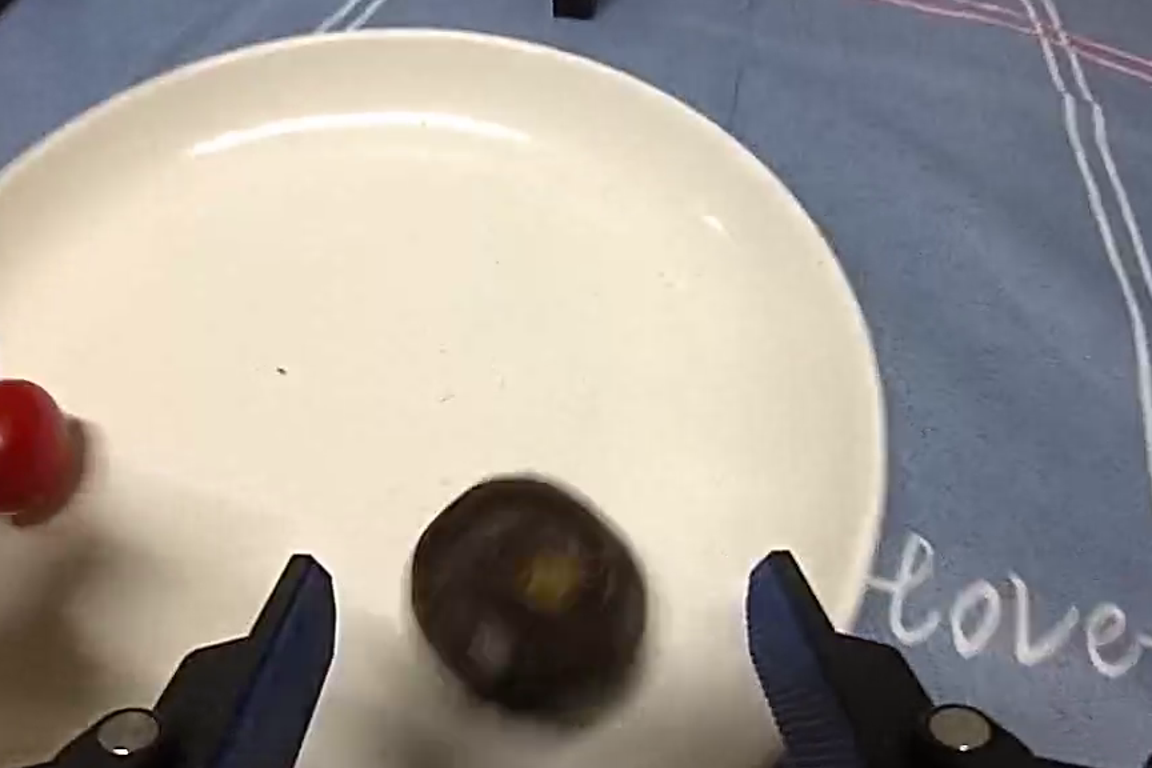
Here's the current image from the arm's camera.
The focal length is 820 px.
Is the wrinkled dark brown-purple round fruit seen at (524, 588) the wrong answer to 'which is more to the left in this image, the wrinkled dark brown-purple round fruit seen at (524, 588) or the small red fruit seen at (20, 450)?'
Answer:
yes
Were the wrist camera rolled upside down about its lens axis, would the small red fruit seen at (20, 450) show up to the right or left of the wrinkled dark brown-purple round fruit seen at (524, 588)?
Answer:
right
